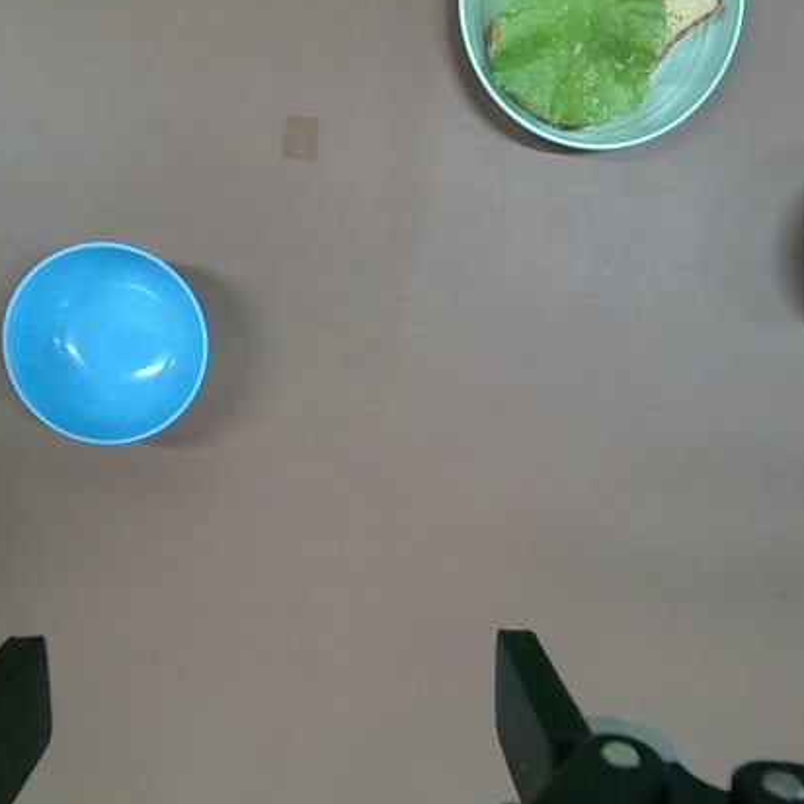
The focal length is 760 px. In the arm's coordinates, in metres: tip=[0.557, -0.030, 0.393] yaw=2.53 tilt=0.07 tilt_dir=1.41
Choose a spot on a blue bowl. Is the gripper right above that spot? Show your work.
Blue bowl: pixel (104, 332)
Going straight down, the gripper lands at: (293, 362)
Gap right in the picture ≈ -0.136 m
Gap up in the picture ≈ 0.027 m
Picture right, in the arm's axes = (cos(yaw), sin(yaw)) = (cos(2.53), sin(2.53)) = (-0.819, 0.574)
Picture up, in the arm's axes = (-sin(yaw), cos(yaw)) = (-0.574, -0.819)
Move = gap right * picture right + gap up * picture up = -0.136 * (-0.819, 0.574) + 0.027 * (-0.574, -0.819) = (0.096, -0.100) m
New position = tip + move = (0.557, -0.030) + (0.096, -0.100) = (0.653, -0.130) m
Length of the move = sqrt(0.096^2 + (-0.100)^2) = 0.139 m
Lined up (within 0.02 m)? 0.139 >= 0.02, so no
